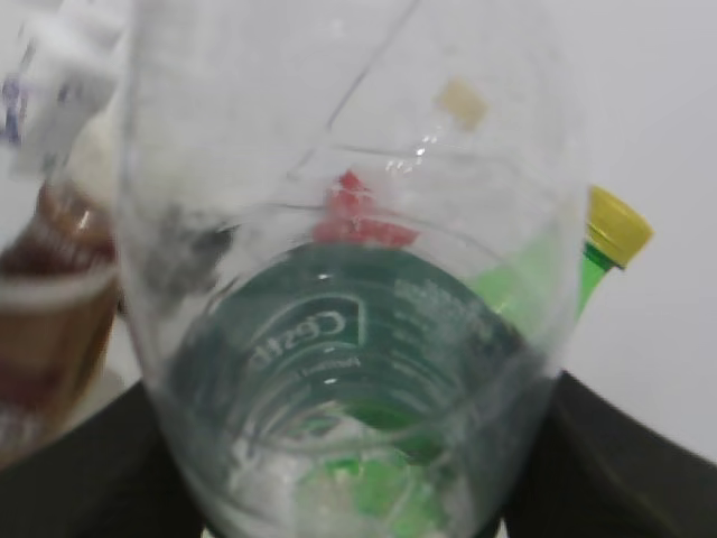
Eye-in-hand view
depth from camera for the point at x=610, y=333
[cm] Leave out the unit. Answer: 38
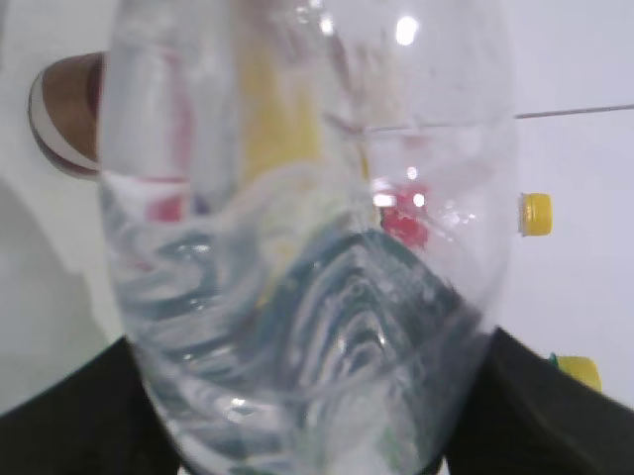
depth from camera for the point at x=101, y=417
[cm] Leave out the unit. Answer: 7
